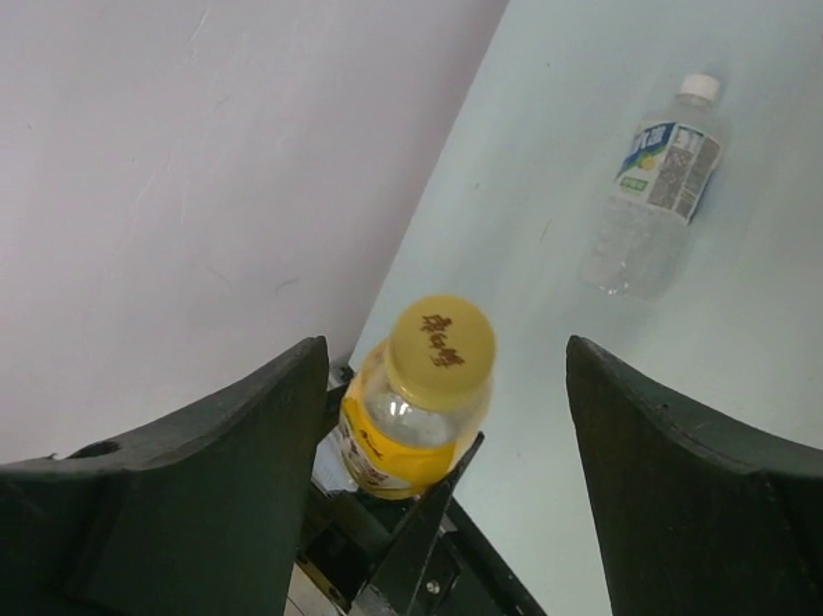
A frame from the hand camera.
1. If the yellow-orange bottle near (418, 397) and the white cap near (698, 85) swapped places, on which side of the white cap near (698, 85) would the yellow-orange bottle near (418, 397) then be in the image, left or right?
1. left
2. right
2
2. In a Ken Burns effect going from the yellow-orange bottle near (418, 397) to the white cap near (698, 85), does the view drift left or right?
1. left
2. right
2
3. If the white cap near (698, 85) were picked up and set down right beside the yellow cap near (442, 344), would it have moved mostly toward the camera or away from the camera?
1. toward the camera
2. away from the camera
1
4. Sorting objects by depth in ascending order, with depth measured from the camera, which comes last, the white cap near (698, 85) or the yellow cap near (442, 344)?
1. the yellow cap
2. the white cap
2
